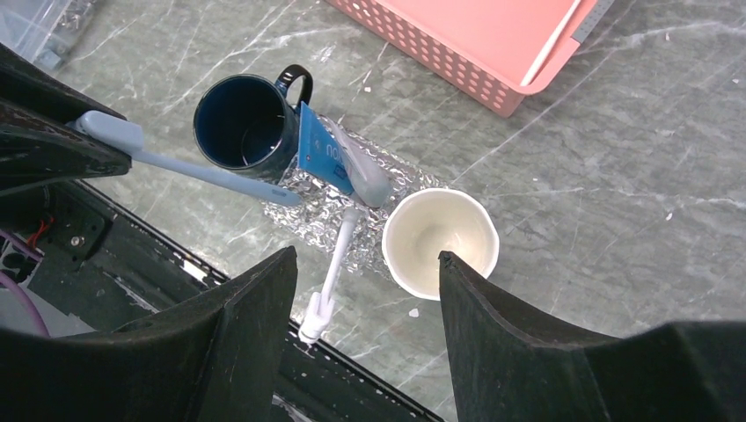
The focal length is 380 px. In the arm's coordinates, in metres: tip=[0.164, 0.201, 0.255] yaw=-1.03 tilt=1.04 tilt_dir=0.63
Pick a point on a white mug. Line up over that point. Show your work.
White mug: at (439, 221)
Going straight down, the gripper lands at: (403, 264)
Error right in the picture ≈ 0.027 m
Error up in the picture ≈ 0.035 m
Picture right, in the arm's axes = (cos(yaw), sin(yaw)) = (cos(-1.03), sin(-1.03)) = (0.515, -0.857)
Picture up, in the arm's axes = (-sin(yaw), cos(yaw)) = (0.857, 0.515)
Move = error right × picture right + error up × picture up = 0.027 × (0.515, -0.857) + 0.035 × (0.857, 0.515) = (0.044, -0.005) m
Goal = tip + move = (0.164, 0.201) + (0.044, -0.005) = (0.208, 0.196) m
Distance to move = √(0.044² + (-0.005)²) = 0.044 m
Lined up before moving (within 0.02 m)? 0.044 ≥ 0.02, so no
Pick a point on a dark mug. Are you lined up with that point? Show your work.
Dark mug: at (245, 113)
Going straight down, the gripper lands at: (403, 264)
Error right in the picture ≈ -0.171 m
Error up in the picture ≈ 0.158 m
Picture right, in the arm's axes = (cos(yaw), sin(yaw)) = (cos(-1.03), sin(-1.03)) = (0.515, -0.857)
Picture up, in the arm's axes = (-sin(yaw), cos(yaw)) = (0.857, 0.515)
Move = error right × picture right + error up × picture up = -0.171 × (0.515, -0.857) + 0.158 × (0.857, 0.515) = (0.047, 0.228) m
Goal = tip + move = (0.164, 0.201) + (0.047, 0.228) = (0.211, 0.429) m
Distance to move = √(0.047² + 0.228²) = 0.233 m
Lined up (within 0.02 m)? 0.233 ≥ 0.02, so no
